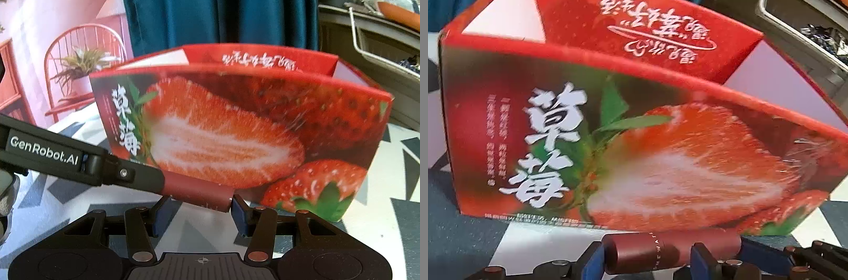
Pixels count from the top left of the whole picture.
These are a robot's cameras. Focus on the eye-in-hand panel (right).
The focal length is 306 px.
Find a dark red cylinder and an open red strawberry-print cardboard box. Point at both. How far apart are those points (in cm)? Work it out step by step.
Dark red cylinder: at (648, 256), depth ≈ 15.4 cm
Open red strawberry-print cardboard box: at (653, 130), depth ≈ 15.8 cm
Gap across the image ≈ 6.5 cm
Depth gap = 15.8 − 15.4 = 0.4 cm
Total distance = √(gap across the image² + depth gap²) = √(6.5² + 0.4²) = 6.5 cm
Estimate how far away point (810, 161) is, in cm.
20.1
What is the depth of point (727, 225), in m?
0.24
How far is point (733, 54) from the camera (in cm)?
36.7
